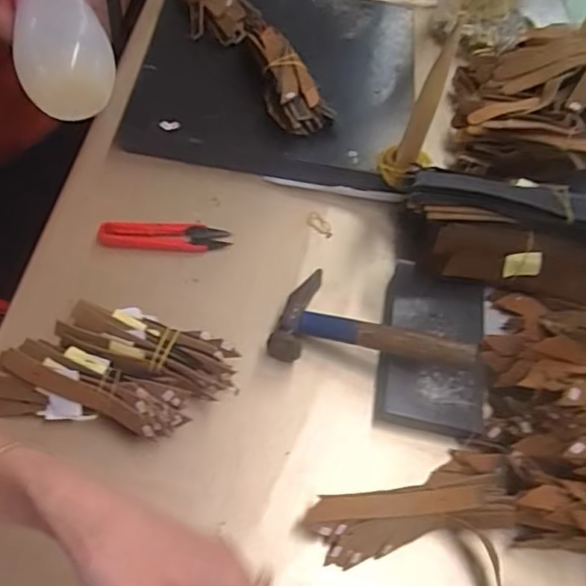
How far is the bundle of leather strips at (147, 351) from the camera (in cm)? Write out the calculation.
Edge pixels: (57, 322), (234, 379)
Physical size: about 14.9 cm
Size in pixels = sqrt((234 - 57)^2 + (379 - 322)^2) = 186 px
Focal length: about 580 px
Depth = focal length * physical size / size in pixels = 580 * 14.9 / 186 = 46.5 cm
